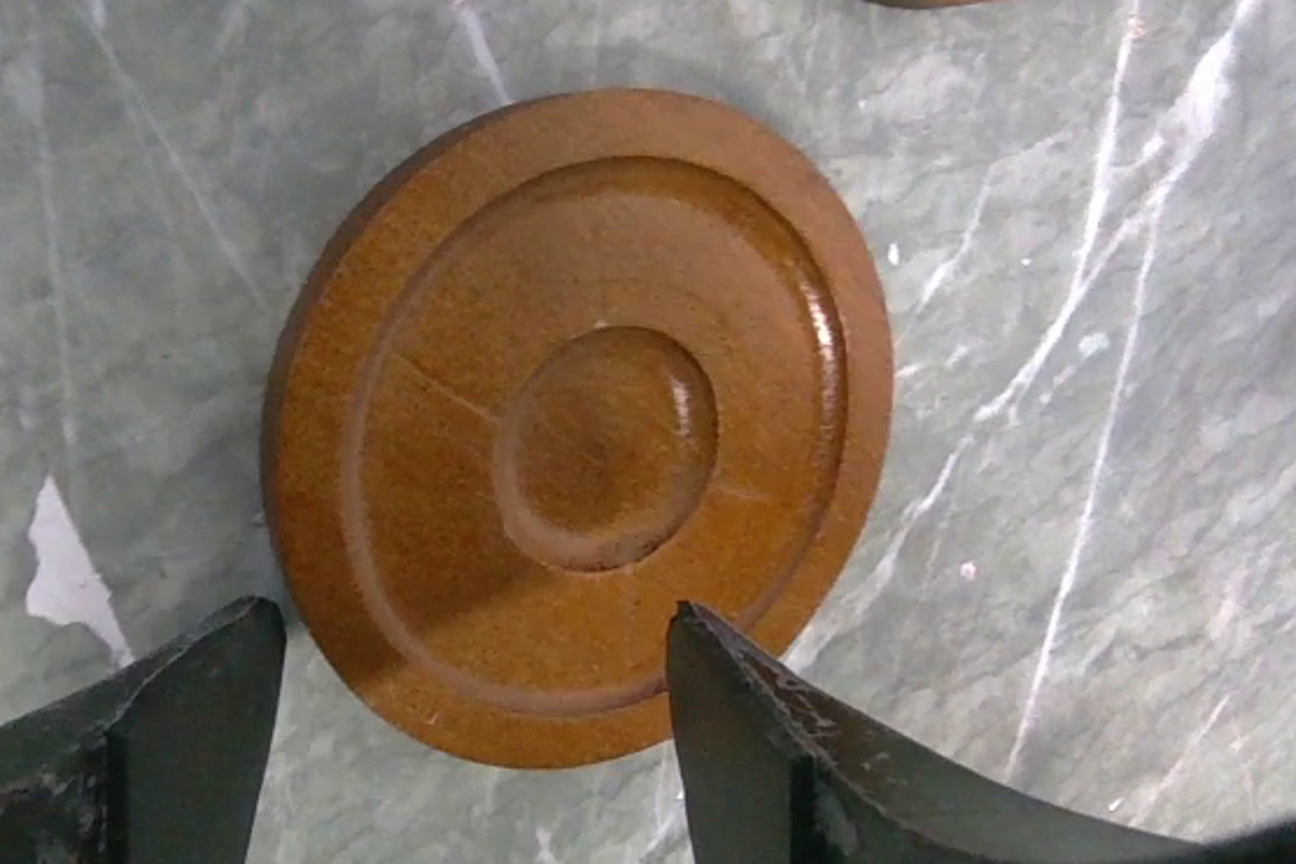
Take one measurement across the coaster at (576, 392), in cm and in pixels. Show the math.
Actual size ≈ 10.7 cm
Edge pixels: (308, 621), (847, 213)
Apparent size = √((847 − 308)² + (621 − 213)²) = 676 px
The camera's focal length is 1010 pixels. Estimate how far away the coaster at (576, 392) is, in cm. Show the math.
Depth = focal length × actual size ÷ apparent size = 1010 × 10.7 ÷ 676 = 16.0 cm
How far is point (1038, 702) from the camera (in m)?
0.242
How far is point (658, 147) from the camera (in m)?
0.146
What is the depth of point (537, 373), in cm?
15.4
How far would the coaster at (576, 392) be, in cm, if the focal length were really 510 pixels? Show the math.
Depth = focal length × actual size ÷ apparent size = 510 × 10.7 ÷ 676 = 8.1 cm
